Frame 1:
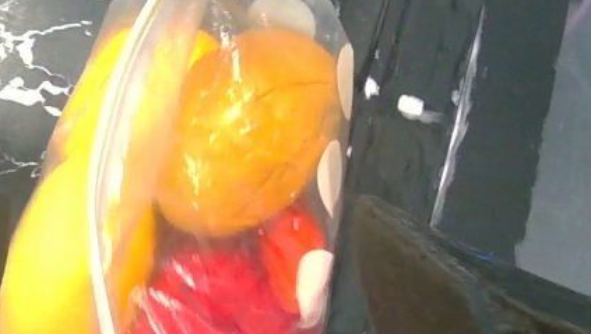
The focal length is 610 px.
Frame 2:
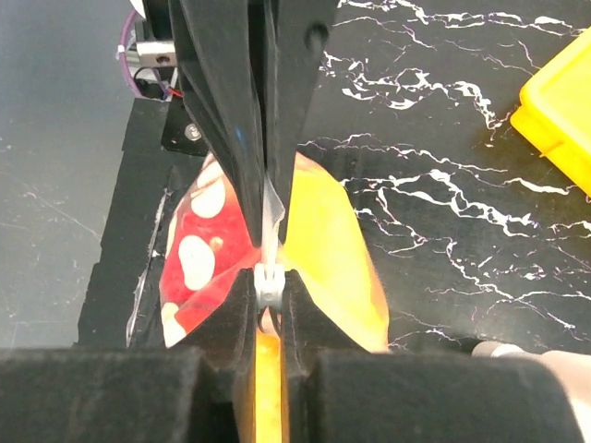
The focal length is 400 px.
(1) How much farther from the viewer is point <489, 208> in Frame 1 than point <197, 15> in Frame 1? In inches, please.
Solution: 8.4
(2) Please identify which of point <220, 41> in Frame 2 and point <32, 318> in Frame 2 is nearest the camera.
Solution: point <220, 41> in Frame 2
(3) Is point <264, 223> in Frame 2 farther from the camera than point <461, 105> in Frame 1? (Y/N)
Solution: N
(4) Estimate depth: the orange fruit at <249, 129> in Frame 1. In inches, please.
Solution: 8.0
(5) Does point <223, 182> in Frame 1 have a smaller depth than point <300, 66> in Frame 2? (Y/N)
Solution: N
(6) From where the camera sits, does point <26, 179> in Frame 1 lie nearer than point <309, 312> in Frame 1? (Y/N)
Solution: N
